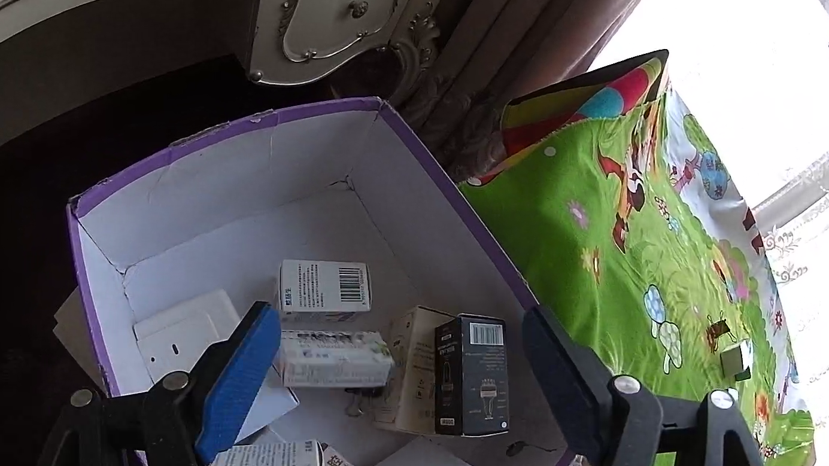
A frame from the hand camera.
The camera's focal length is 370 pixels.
<question>Which way, up or down in the image, would the small box at x=407, y=404 have to slide to end up at the barcoded white carton at x=317, y=291?
A) down
B) up</question>
<answer>B</answer>
<question>Getting the black box at x=470, y=345 to the barcoded white carton at x=317, y=291 means moving it which way on screen, right or left?
A) right
B) left</question>
<answer>B</answer>
<question>Given a maximum jaw aperture of 80mm, is the barcoded white carton at x=317, y=291 too wide to be grasped between the jaws?
A) No
B) Yes</question>
<answer>A</answer>
